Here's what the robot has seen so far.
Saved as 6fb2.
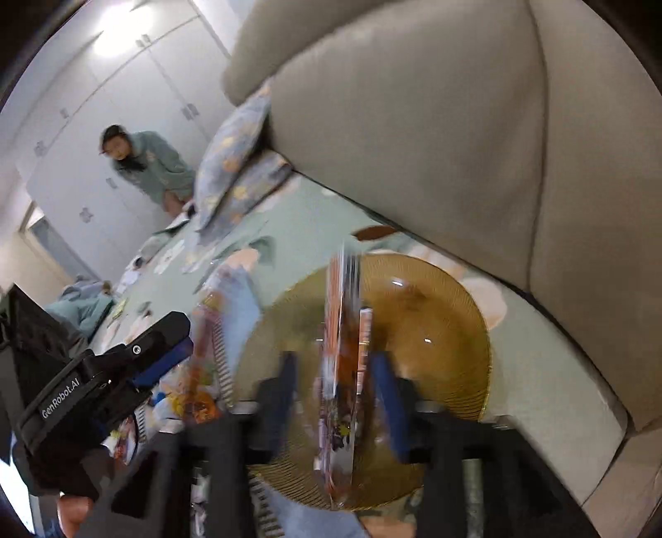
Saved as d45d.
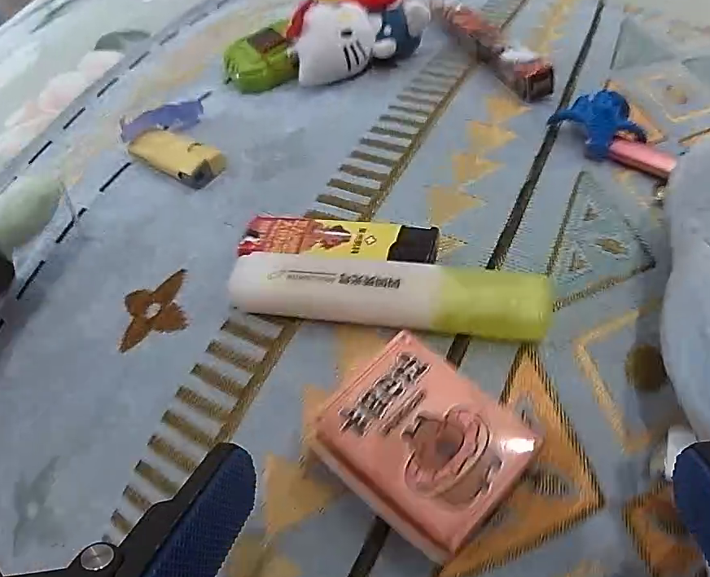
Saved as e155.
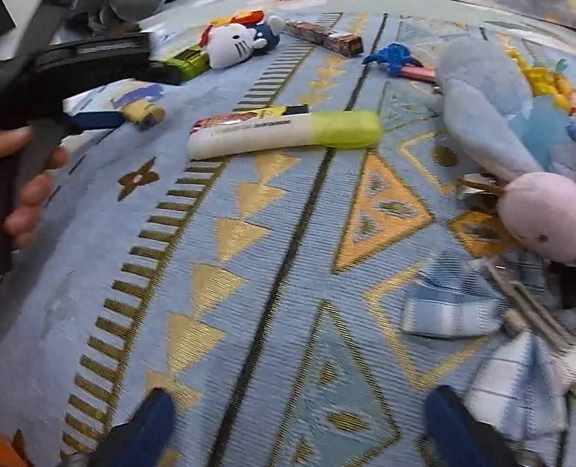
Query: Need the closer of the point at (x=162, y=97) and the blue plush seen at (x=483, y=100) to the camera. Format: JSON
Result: {"value": "blue plush seen at (x=483, y=100)"}
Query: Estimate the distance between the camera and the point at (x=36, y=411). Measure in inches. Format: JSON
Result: {"value_in": 4.7}
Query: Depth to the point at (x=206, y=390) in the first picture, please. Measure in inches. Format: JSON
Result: {"value_in": 14.2}
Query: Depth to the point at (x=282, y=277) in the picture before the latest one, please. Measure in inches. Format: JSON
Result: {"value_in": 7.1}
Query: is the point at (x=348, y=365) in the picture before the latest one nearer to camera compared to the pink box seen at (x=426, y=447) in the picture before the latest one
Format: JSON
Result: {"value": false}
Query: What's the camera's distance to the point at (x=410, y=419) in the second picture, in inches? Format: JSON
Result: {"value_in": 5.4}
